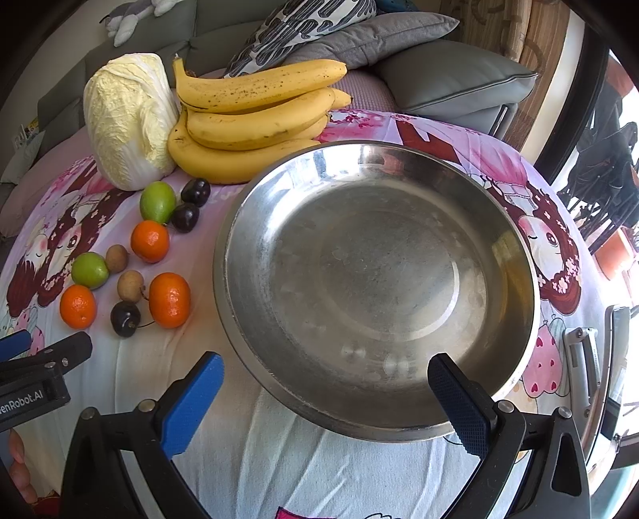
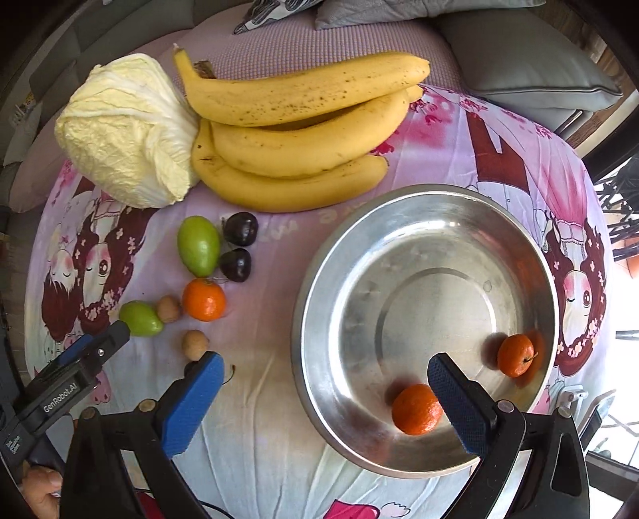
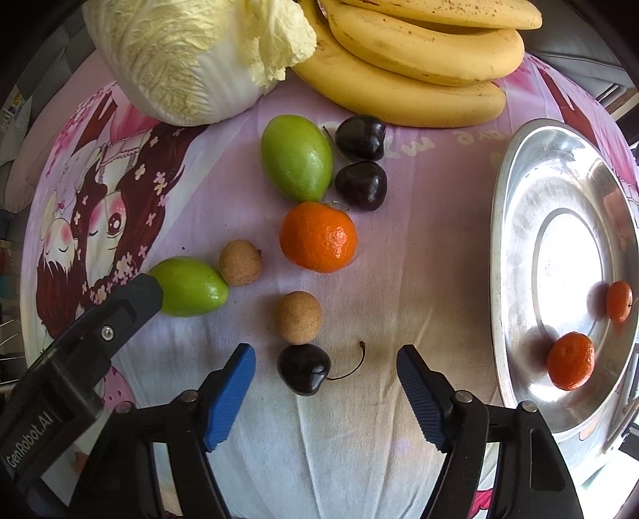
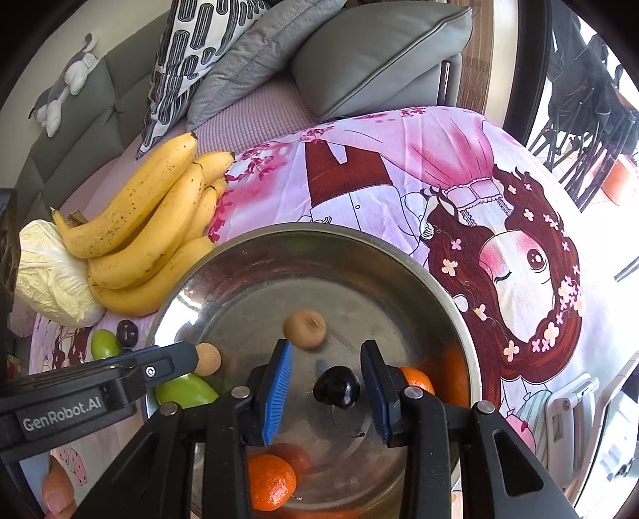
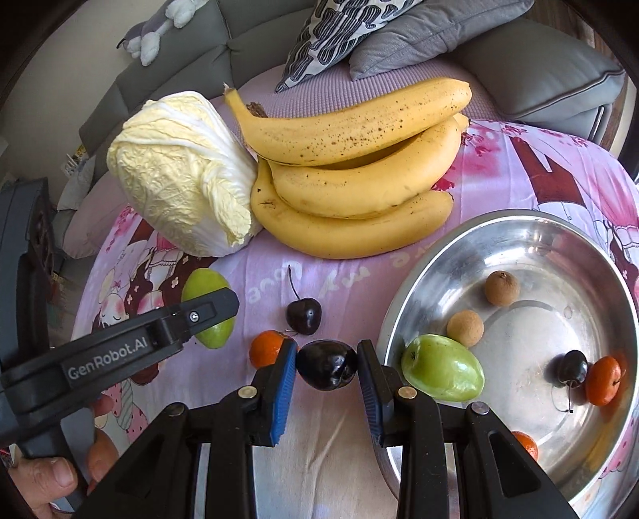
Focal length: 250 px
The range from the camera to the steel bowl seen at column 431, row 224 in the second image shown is nineteen centimetres.
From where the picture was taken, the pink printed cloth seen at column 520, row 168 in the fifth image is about eighteen centimetres away.
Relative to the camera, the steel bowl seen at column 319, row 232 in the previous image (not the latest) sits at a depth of sixteen centimetres.
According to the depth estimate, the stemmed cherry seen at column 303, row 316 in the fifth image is eighteen centimetres from the camera.
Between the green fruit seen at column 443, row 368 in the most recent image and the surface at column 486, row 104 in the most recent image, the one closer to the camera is the green fruit seen at column 443, row 368 in the most recent image.
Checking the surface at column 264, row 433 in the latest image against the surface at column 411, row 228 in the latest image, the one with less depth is the surface at column 264, row 433 in the latest image.
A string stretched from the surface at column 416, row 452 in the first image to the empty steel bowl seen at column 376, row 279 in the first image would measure twelve centimetres.
